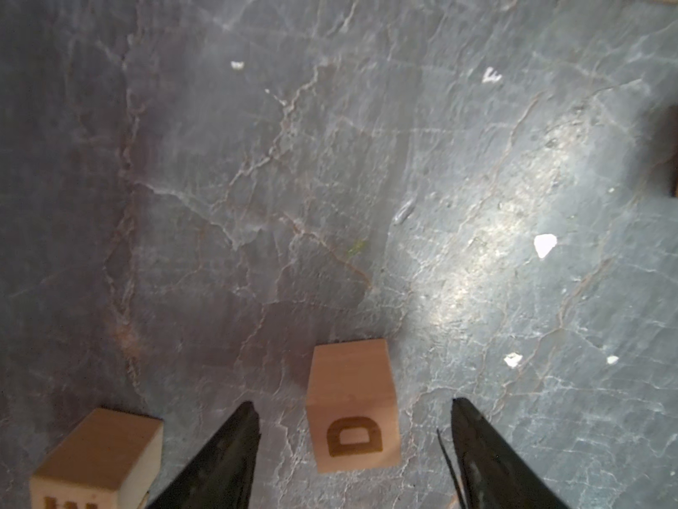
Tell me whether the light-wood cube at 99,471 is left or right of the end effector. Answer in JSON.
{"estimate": "left"}
